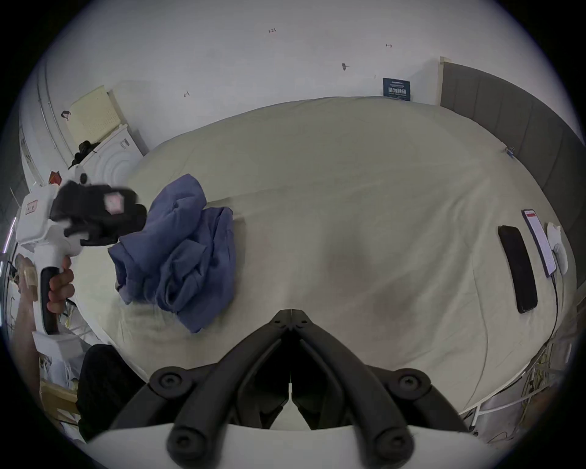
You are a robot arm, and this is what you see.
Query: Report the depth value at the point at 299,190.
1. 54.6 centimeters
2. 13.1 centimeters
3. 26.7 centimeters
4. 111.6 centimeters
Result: 3. 26.7 centimeters
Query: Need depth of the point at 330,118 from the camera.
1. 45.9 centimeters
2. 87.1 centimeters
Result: 1. 45.9 centimeters
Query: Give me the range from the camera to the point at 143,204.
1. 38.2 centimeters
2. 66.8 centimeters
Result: 1. 38.2 centimeters
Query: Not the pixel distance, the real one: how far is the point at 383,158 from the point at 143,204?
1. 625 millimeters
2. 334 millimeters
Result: 1. 625 millimeters
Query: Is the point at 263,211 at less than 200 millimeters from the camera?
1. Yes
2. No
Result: 2. No
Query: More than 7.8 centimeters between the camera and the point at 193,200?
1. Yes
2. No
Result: 1. Yes
